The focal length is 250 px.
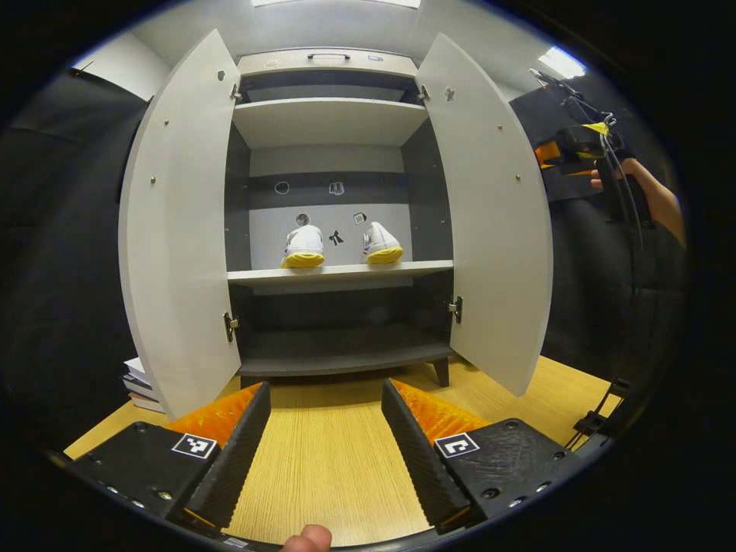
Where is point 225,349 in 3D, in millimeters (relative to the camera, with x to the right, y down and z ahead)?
(-225, 136, 328)

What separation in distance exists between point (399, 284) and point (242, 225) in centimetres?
46.3

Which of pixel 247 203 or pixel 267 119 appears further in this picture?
pixel 247 203

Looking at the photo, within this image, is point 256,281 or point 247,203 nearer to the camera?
point 256,281

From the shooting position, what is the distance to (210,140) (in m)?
0.267

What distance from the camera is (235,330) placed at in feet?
1.317

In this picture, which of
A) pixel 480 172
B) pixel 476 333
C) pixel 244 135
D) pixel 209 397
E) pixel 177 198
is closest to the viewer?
pixel 177 198

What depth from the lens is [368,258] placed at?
16.06 inches

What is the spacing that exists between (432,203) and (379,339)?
37.6 cm

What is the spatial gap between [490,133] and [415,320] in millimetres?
555

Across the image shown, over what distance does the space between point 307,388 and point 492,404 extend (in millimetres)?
422

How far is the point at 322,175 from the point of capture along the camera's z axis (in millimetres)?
629

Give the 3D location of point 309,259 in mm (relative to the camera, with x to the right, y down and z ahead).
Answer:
(-90, -29, 368)

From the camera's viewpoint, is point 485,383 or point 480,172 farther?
point 485,383

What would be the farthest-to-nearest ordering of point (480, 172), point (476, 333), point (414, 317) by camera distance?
1. point (414, 317)
2. point (476, 333)
3. point (480, 172)

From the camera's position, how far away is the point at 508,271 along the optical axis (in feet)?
0.999

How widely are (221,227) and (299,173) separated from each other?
36.3 centimetres

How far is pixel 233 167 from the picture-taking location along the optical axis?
1.393ft

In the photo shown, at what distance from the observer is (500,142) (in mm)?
259

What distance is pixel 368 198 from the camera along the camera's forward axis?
0.673m

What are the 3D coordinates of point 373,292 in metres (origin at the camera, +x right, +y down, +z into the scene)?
(0.017, 0.052, 0.688)

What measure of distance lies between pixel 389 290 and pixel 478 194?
1.378ft

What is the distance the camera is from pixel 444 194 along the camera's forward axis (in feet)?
1.499
